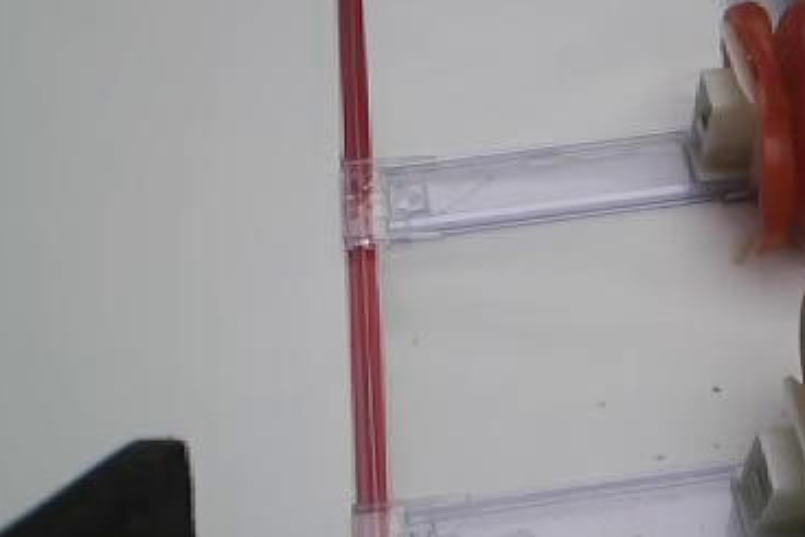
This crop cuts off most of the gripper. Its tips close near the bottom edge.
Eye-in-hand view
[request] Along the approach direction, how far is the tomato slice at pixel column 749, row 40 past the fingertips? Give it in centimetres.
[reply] 26.5
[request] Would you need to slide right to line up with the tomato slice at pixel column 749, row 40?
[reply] Yep.
